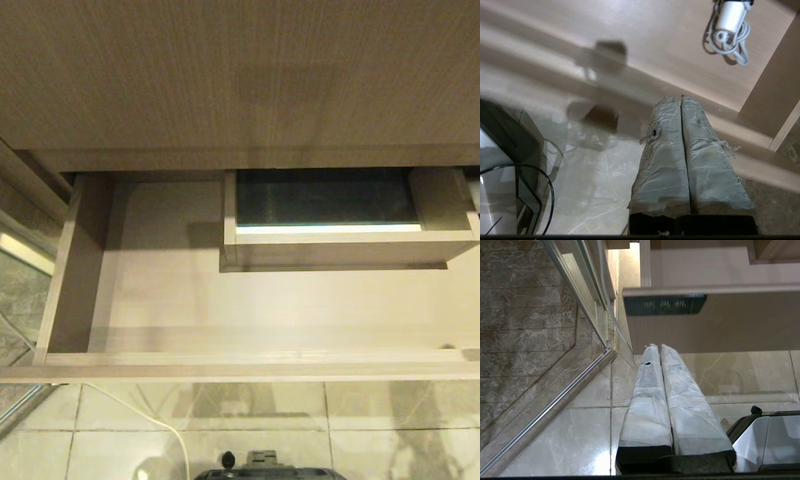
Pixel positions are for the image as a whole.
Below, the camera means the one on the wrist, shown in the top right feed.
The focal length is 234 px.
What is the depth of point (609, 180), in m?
0.778
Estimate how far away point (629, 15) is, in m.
0.376
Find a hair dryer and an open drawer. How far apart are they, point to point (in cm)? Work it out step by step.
Hair dryer: at (729, 16), depth ≈ 37.0 cm
Open drawer: at (793, 78), depth ≈ 38.6 cm
Offset in the image plane ≈ 14.7 cm
Depth offset = 38.6 − 37.0 = 1.6 cm
Distance = √(offset in the image plane² + depth offset²) = √(14.7² + 1.6²) = 14.8 cm
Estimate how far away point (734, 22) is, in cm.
37.2
